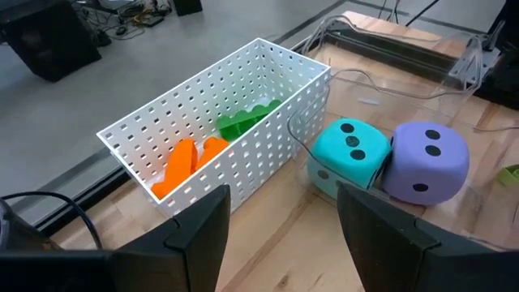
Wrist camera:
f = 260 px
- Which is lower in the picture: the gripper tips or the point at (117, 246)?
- The point at (117, 246).
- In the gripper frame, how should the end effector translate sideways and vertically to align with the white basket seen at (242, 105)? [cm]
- 4.6 centimetres left, 3.6 centimetres down.
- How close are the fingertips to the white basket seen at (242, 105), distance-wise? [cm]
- 39.0 centimetres.
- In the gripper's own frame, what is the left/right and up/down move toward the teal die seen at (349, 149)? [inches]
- 3.8 inches right, 2.1 inches down.
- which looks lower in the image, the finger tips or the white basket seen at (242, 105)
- The finger tips.
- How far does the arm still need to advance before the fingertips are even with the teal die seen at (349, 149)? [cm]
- 20.0 centimetres.
